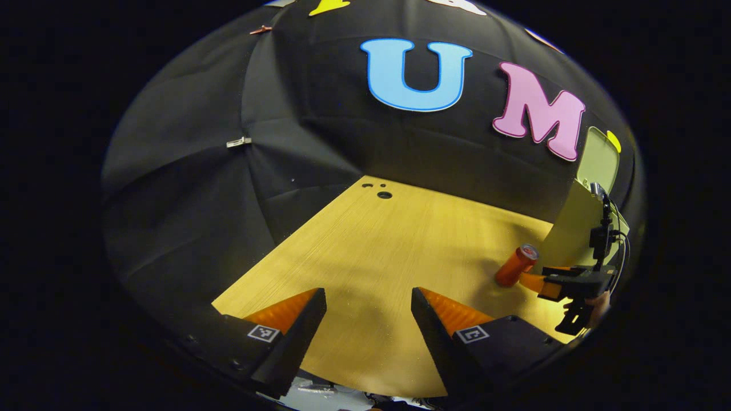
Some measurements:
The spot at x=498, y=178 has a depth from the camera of 516 millimetres.
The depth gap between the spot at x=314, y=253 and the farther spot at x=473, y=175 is 159 millimetres.
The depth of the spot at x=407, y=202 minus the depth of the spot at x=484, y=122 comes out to 213 millimetres.
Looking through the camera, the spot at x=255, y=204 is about 626 millimetres away.
